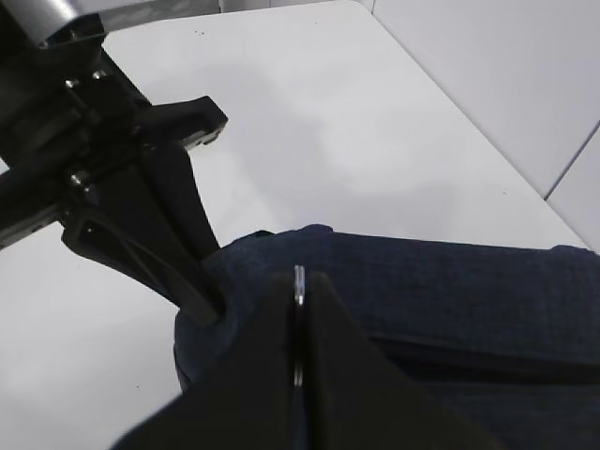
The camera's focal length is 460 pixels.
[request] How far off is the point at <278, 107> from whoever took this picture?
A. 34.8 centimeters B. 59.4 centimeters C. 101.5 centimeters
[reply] B
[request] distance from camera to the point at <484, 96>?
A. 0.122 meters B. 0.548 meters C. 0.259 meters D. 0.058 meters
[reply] B
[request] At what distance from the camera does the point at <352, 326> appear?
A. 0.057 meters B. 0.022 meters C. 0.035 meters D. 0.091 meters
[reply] D
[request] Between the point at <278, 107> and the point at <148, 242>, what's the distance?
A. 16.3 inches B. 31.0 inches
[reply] A
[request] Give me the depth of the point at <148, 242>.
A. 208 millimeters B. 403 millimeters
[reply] A
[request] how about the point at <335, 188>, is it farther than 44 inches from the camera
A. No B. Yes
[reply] A
